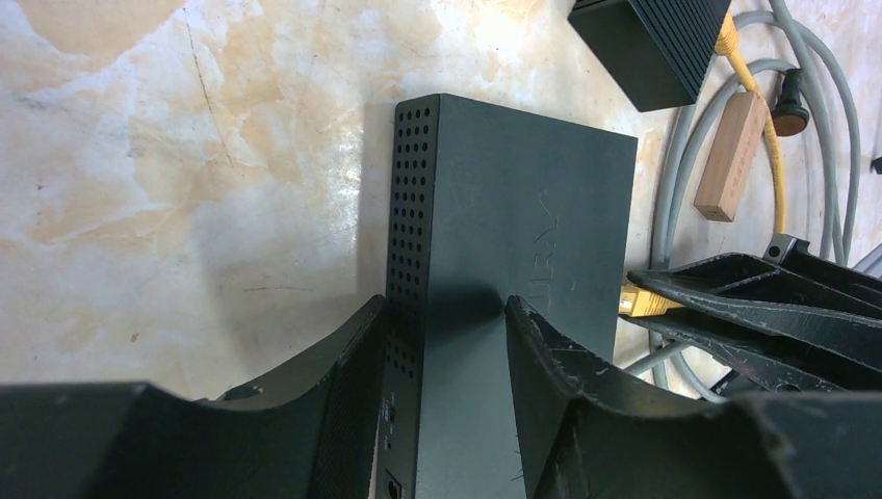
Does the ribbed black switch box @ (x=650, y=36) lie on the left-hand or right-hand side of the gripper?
Right.
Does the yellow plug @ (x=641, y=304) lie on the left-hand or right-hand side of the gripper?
Right.
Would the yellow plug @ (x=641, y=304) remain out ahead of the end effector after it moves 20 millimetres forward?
Yes.
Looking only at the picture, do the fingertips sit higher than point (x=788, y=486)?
Yes.
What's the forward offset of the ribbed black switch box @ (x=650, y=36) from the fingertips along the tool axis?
9.6 centimetres.
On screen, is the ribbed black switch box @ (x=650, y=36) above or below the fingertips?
Above.
